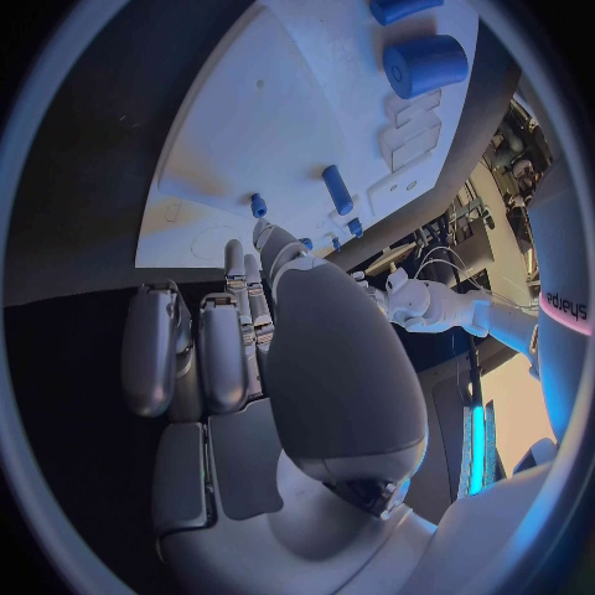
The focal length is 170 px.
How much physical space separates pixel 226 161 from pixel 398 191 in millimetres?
265

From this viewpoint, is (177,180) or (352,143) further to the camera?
(352,143)

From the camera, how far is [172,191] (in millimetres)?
92

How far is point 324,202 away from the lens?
0.202 m

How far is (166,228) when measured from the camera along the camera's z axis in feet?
0.425

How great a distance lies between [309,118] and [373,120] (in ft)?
0.234

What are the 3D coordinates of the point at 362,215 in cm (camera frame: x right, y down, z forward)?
(12.3, -11.6, 26.7)

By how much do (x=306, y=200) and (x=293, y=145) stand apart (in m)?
0.076

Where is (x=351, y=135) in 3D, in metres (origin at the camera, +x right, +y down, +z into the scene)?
(0.053, -0.117, 0.118)

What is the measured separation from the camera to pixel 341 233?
32.6 cm

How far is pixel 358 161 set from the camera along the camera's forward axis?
0.502ft

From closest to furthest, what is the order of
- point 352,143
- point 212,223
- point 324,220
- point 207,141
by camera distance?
point 207,141 → point 352,143 → point 212,223 → point 324,220

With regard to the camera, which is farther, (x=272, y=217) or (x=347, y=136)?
(x=272, y=217)

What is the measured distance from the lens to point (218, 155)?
88mm

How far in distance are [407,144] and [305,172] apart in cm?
11.1

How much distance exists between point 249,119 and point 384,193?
22.9 cm

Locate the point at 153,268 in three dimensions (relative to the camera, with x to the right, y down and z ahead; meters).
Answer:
(-0.175, -0.029, 0.165)

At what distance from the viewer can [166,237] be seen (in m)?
0.139

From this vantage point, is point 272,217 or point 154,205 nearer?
point 154,205

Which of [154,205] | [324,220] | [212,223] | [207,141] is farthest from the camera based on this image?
[324,220]

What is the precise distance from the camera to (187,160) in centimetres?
7.9

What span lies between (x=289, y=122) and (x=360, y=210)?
20.0 cm

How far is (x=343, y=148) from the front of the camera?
4.78 inches
